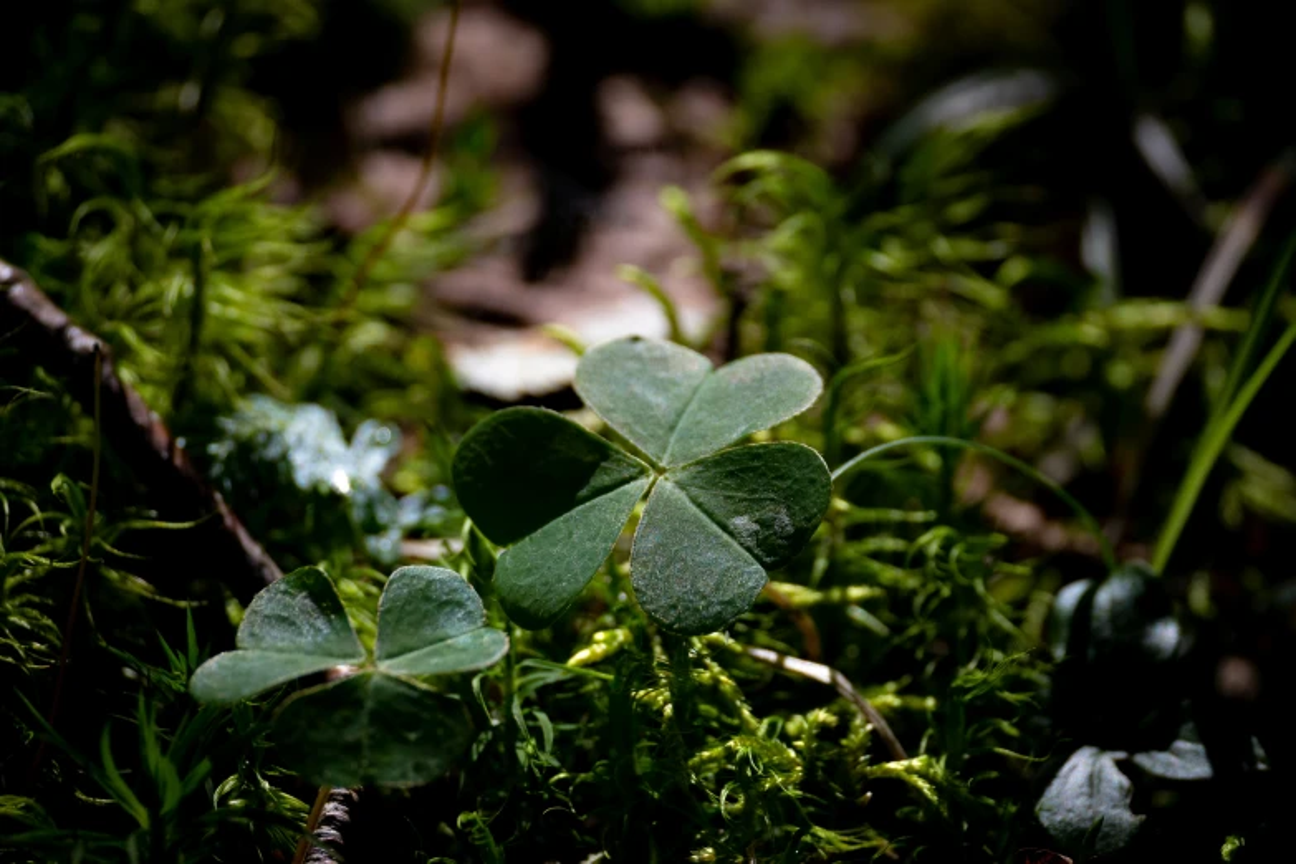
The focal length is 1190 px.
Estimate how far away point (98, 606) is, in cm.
11.0
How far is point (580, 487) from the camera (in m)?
0.10
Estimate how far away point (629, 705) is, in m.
0.10
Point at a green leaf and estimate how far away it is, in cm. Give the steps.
Pixel: (691, 396)
Edges: (576, 391), (816, 398)
Apparent size = √((816 - 576)² + (398 - 391)²) = 240 px
Physical size ≈ 2.2 cm
Depth = focal length · physical size / apparent size = 1190 · 2.2 / 240 = 10.9 cm
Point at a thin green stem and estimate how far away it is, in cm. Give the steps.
Pixel: (995, 456)
Edges: (869, 449), (1111, 545)
Apparent size = √((1111 - 869)² + (545 - 449)²) = 260 px
Physical size ≈ 2.4 cm
Depth = focal length · physical size / apparent size = 1190 · 2.4 / 260 = 11.0 cm
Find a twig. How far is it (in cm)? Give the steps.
Pixel: (836, 684)
Edges: (745, 646), (907, 753)
Apparent size = √((907 - 745)² + (753 - 646)²) = 194 px
Physical size ≈ 1.8 cm
Depth = focal length · physical size / apparent size = 1190 · 1.8 / 194 = 11.0 cm
